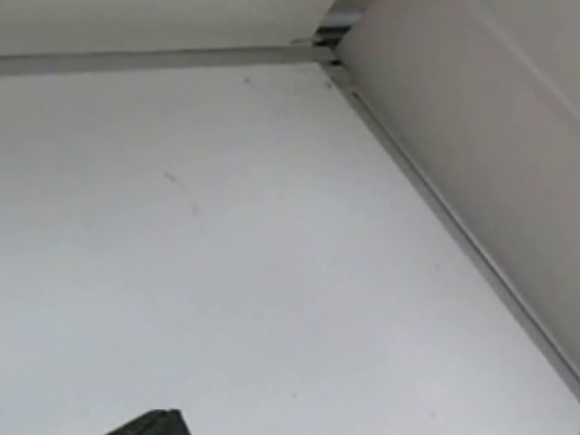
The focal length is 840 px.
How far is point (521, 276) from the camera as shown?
2.866ft

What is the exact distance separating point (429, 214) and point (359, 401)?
10.66 inches

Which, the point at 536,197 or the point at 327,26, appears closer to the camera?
the point at 536,197

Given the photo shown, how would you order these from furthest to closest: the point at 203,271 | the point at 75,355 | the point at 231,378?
the point at 203,271, the point at 231,378, the point at 75,355

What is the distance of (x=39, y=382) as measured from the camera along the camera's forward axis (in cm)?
53.2

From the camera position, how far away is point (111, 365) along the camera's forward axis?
0.562 m

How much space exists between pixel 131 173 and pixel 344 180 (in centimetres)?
21.4

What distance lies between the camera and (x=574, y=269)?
831mm

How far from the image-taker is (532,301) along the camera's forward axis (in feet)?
2.836

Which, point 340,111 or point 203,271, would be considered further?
point 340,111

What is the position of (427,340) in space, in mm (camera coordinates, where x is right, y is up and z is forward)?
(120, -107, 719)

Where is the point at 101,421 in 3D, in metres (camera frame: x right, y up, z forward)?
(-0.116, -0.127, 0.531)

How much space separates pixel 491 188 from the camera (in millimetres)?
892

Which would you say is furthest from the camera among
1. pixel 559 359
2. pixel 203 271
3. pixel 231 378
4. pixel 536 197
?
pixel 536 197

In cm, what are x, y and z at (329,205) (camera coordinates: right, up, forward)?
(3.7, 1.0, 77.7)

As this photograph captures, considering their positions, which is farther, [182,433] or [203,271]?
[203,271]

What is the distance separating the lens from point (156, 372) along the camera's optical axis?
1.884 feet

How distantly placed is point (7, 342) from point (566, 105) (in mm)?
562

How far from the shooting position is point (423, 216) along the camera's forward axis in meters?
0.838

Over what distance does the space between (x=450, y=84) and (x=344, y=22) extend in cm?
15.5

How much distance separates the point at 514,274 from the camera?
0.877 m

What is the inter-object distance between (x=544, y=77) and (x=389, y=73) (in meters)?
0.198

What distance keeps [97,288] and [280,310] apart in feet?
0.461
